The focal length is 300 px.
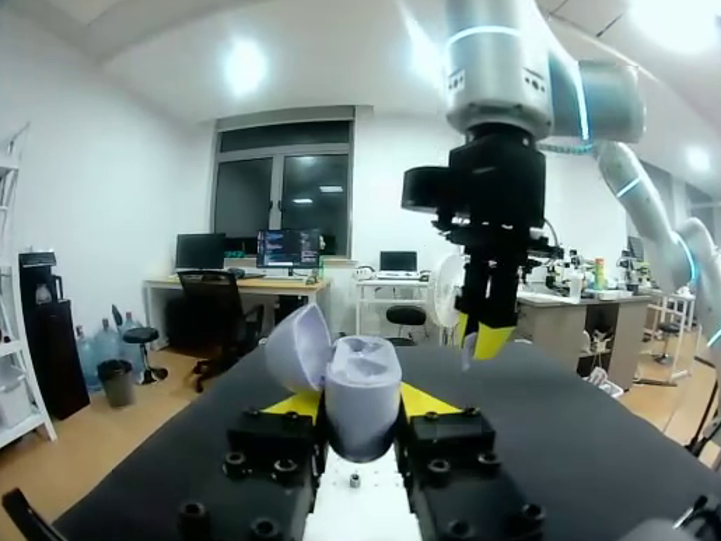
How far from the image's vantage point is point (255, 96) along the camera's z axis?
238.2 centimetres

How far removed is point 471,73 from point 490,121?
41 millimetres

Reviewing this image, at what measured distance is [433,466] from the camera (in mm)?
64

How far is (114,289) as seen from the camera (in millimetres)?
1774

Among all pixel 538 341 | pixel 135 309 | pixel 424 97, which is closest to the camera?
pixel 538 341

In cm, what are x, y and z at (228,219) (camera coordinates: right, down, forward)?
(-149.1, -58.3, 307.9)

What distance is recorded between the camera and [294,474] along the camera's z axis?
6.3 cm

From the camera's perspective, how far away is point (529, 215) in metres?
0.186

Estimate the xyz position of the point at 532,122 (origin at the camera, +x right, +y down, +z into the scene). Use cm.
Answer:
(12.9, -11.1, 17.4)

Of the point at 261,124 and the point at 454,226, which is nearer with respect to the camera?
the point at 454,226

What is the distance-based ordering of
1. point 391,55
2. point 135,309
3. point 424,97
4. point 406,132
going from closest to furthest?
point 391,55, point 135,309, point 424,97, point 406,132

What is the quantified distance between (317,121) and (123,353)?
2883 millimetres

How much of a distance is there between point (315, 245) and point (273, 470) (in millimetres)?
2515

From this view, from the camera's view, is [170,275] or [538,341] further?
[170,275]

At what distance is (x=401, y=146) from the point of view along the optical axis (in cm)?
281.5

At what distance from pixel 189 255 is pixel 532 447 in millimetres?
2904

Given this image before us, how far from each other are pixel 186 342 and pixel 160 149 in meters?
1.964

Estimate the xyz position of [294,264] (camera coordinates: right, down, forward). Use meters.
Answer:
(-0.577, -0.056, 2.545)

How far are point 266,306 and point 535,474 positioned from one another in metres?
2.382

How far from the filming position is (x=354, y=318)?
281.5 centimetres

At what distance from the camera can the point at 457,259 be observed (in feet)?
4.202

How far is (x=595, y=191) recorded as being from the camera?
8.131 ft

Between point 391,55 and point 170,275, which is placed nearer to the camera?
point 391,55
